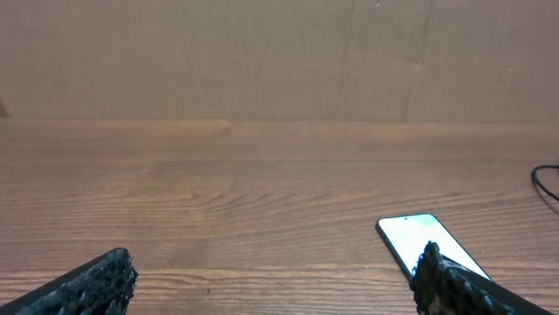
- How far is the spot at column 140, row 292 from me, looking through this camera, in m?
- Approximately 0.272 m
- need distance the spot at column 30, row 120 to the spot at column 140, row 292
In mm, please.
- Approximately 538 mm
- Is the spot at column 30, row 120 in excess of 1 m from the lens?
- No
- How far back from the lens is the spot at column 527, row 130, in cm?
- Approximately 61.9 cm
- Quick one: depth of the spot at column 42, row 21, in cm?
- Approximately 52.5 cm
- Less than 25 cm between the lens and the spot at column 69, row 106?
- No
